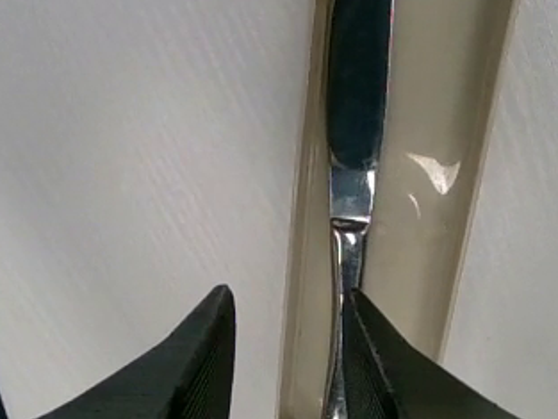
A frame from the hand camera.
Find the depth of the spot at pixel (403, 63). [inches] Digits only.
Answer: 7.0
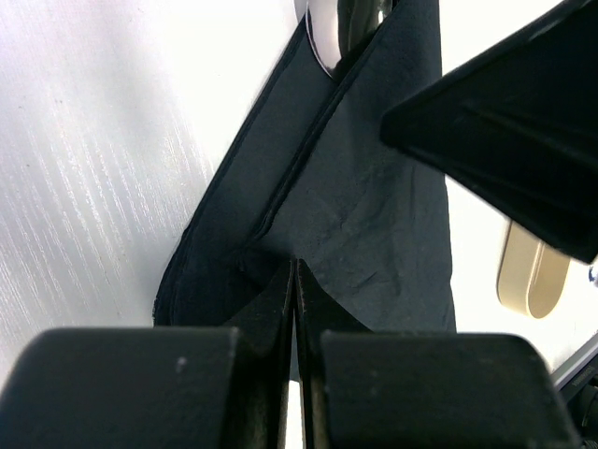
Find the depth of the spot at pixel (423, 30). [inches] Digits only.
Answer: 6.4
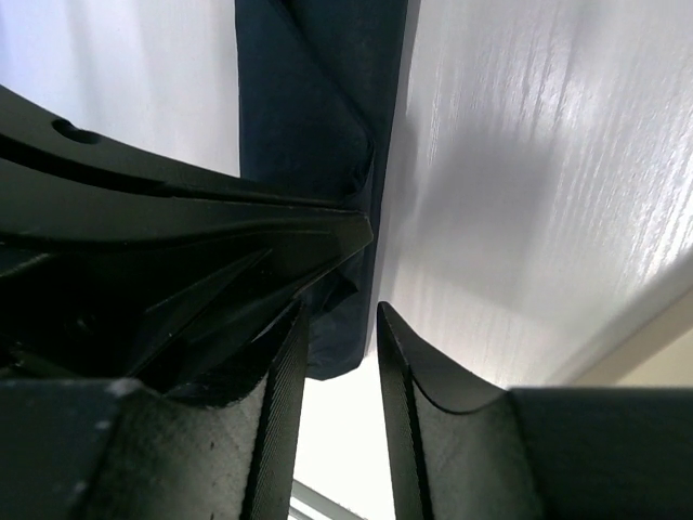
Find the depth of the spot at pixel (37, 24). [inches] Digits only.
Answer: 9.0
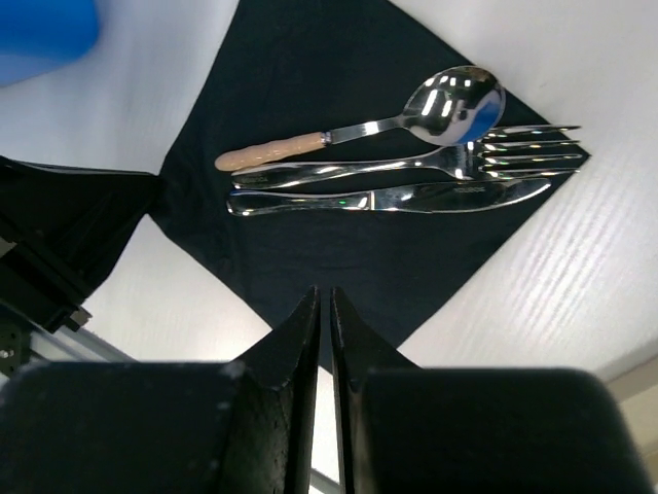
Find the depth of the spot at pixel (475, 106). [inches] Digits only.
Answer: 7.3
